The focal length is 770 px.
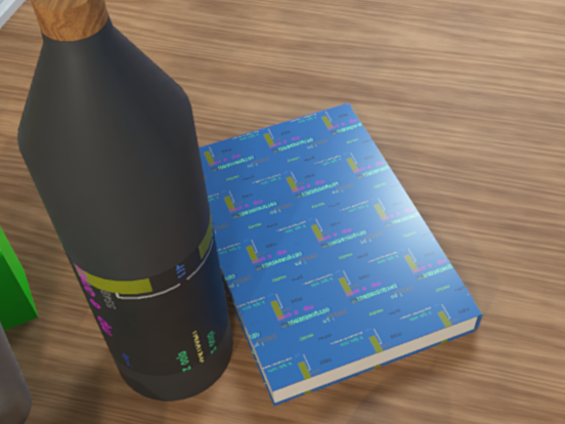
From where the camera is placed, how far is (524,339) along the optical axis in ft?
1.855

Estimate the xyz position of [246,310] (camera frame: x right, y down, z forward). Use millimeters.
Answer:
(-27, 72, 561)

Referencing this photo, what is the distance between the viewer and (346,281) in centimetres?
57.5

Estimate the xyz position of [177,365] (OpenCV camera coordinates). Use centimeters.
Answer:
(-6.9, 10.1, 50.6)

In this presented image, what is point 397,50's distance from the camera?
774 mm

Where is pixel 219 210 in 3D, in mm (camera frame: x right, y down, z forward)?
(-51, -1, 622)

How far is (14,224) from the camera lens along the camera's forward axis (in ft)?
2.138

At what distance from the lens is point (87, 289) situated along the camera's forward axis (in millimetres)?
451

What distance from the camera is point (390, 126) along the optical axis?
0.708 meters

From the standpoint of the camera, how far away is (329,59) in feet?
2.522

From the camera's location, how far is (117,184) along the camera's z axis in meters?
0.364

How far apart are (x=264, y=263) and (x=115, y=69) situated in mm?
267

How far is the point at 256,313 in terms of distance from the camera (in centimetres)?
55.9

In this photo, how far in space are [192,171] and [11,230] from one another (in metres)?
0.308
